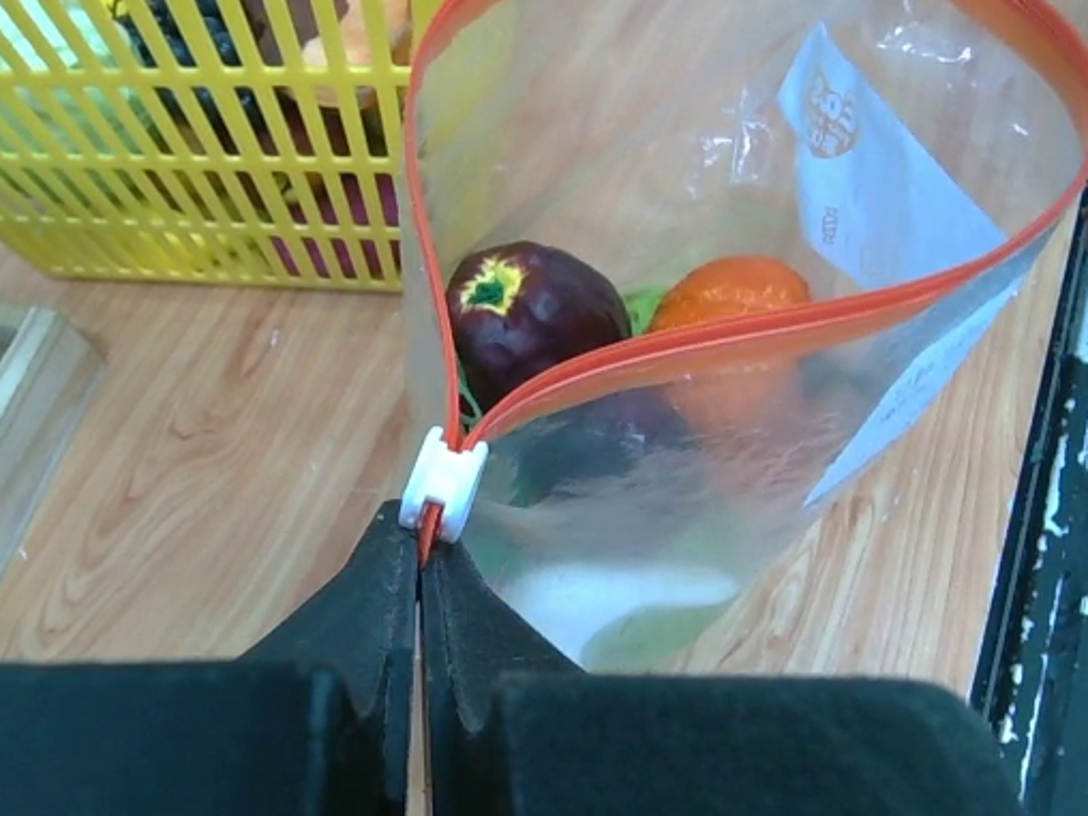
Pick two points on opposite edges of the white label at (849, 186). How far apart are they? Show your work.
Actual size ~ 4.1 cm
Edge pixels: (802, 228), (912, 132)
Size in pixels = sqrt((912 - 802)**2 + (228 - 132)**2) = 146 px
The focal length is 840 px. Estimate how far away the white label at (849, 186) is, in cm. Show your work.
Distance from the camera = focal length * actual size / size in pixels = 840 * 4.1 / 146 = 23.6 cm
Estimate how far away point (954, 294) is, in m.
0.150
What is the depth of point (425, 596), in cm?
10.4
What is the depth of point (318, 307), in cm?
45.1
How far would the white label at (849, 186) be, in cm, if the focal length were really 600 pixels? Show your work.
Distance from the camera = focal length * actual size / size in pixels = 600 * 4.1 / 146 = 16.8 cm
